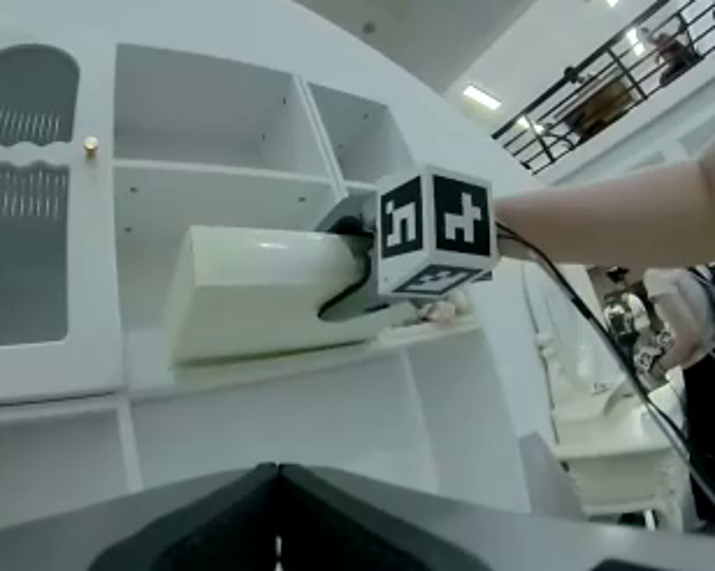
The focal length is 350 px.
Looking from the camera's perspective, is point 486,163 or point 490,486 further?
point 486,163

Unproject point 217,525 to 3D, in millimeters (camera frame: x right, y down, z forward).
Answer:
(-31, 58, 69)

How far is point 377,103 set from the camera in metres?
0.868

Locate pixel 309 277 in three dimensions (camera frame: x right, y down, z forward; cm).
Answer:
(-4.2, -0.7, 31.6)

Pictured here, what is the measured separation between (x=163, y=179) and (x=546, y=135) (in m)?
5.291

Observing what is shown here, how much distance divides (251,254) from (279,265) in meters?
0.027

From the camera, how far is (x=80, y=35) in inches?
16.00

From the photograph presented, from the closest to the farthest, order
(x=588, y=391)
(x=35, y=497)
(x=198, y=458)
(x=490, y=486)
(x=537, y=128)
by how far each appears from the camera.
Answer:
1. (x=35, y=497)
2. (x=198, y=458)
3. (x=490, y=486)
4. (x=588, y=391)
5. (x=537, y=128)

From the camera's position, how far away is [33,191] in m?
0.305

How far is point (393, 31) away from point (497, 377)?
16.122 feet

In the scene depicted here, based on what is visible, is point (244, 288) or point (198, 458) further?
point (198, 458)

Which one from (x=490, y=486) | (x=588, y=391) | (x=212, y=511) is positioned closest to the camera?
(x=212, y=511)

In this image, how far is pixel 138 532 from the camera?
0.057 meters

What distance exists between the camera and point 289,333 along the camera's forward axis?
1.302 ft

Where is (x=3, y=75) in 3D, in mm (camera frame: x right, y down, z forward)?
(-506, -330, 306)

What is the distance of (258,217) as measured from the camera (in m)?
0.663

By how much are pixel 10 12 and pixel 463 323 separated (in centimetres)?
141.0

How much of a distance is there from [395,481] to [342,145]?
88.5 centimetres

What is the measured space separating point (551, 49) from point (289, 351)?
607.7 centimetres

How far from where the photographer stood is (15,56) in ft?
1.061

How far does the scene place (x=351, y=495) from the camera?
0.087 meters

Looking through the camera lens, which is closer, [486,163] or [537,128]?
[486,163]

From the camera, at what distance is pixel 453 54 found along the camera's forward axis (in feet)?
15.051
